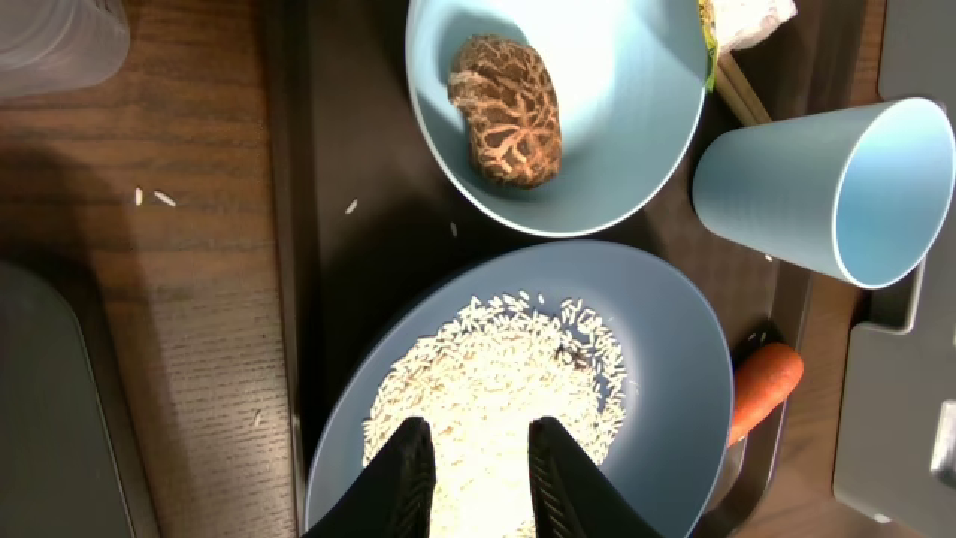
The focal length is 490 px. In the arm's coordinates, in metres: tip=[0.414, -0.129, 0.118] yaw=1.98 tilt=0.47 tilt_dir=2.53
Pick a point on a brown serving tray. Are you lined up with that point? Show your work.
Brown serving tray: at (366, 259)
Spot straight below the gripper: (389, 324)
Error right in the picture ~ 0.002 m
Error up in the picture ~ 0.014 m
Picture right, in the arm's axes = (cos(yaw), sin(yaw)) = (cos(1.98), sin(1.98)) = (-0.398, 0.917)
Picture up, in the arm's axes = (-sin(yaw), cos(yaw)) = (-0.917, -0.398)
Move = error right * picture right + error up * picture up = 0.002 * (-0.398, 0.917) + 0.014 * (-0.917, -0.398) = (-0.014, -0.004) m
Target = tip + move = (0.414, -0.129) + (-0.014, -0.004) = (0.400, -0.133) m
Distance to move = sqrt((-0.014)**2 + (-0.004)**2) = 0.015 m
Lined up (within 0.02 m)? 0.015 < 0.02, so yes
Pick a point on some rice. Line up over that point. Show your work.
Rice: at (505, 371)
Spot straight below the gripper: (389, 324)
Error right in the picture ~ 0.066 m
Error up in the picture ~ -0.046 m
Picture right, in the arm's axes = (cos(yaw), sin(yaw)) = (cos(1.98), sin(1.98)) = (-0.398, 0.917)
Picture up, in the arm's axes = (-sin(yaw), cos(yaw)) = (-0.917, -0.398)
Move = error right * picture right + error up * picture up = 0.066 * (-0.398, 0.917) + (-0.046) * (-0.917, -0.398) = (0.016, 0.079) m
Target = tip + move = (0.414, -0.129) + (0.016, 0.079) = (0.430, -0.050) m
Distance to move = sqrt(0.016**2 + 0.079**2) = 0.081 m
Lined up before moving (within 0.02 m)? 0.081 >= 0.02, so no
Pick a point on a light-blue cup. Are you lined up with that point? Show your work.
Light-blue cup: at (825, 186)
Spot straight below the gripper: (389, 324)
Error right in the picture ~ 0.160 m
Error up in the picture ~ 0.046 m
Picture right, in the arm's axes = (cos(yaw), sin(yaw)) = (cos(1.98), sin(1.98)) = (-0.398, 0.917)
Picture up, in the arm's axes = (-sin(yaw), cos(yaw)) = (-0.917, -0.398)
Move = error right * picture right + error up * picture up = 0.160 * (-0.398, 0.917) + 0.046 * (-0.917, -0.398) = (-0.106, 0.128) m
Target = tip + move = (0.414, -0.129) + (-0.106, 0.128) = (0.308, -0.001) m
Distance to move = sqrt((-0.106)**2 + 0.128**2) = 0.166 m
Lined up (within 0.02 m)? 0.166 >= 0.02, so no
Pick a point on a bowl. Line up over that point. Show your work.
Bowl: at (622, 50)
Spot straight below the gripper: (389, 324)
Error right in the picture ~ 0.111 m
Error up in the picture ~ 0.102 m
Picture right, in the arm's axes = (cos(yaw), sin(yaw)) = (cos(1.98), sin(1.98)) = (-0.398, 0.917)
Picture up, in the arm's axes = (-sin(yaw), cos(yaw)) = (-0.917, -0.398)
Move = error right * picture right + error up * picture up = 0.111 * (-0.398, 0.917) + 0.102 * (-0.917, -0.398) = (-0.138, 0.061) m
Target = tip + move = (0.414, -0.129) + (-0.138, 0.061) = (0.276, -0.068) m
Distance to move = sqrt((-0.138)**2 + 0.061**2) = 0.151 m
Lined up before moving (within 0.02 m)? 0.151 >= 0.02, so no
